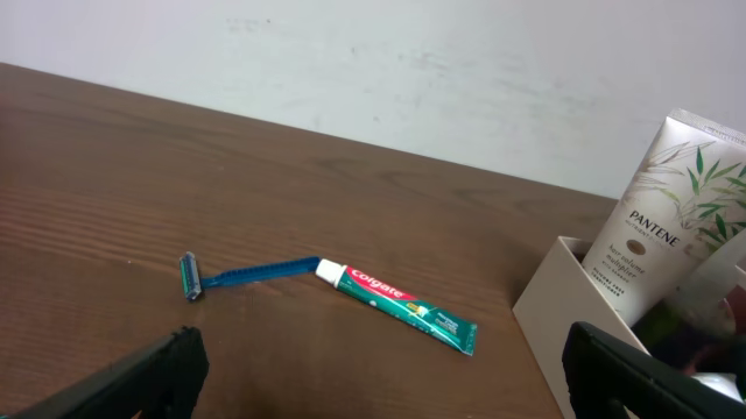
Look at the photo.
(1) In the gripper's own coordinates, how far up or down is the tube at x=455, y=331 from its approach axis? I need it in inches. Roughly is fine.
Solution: down by 6
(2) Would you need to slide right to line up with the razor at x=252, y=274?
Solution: No
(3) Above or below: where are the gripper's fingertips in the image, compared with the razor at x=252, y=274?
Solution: Below
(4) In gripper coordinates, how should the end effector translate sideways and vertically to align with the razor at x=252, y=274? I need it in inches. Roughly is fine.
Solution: left by 4, down by 5
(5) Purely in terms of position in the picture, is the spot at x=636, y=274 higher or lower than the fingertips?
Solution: Higher
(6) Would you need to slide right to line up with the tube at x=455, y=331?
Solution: Yes
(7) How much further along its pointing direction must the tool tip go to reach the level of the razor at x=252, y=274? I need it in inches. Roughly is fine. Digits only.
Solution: 8
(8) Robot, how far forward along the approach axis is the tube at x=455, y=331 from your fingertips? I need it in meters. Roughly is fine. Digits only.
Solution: 0.17
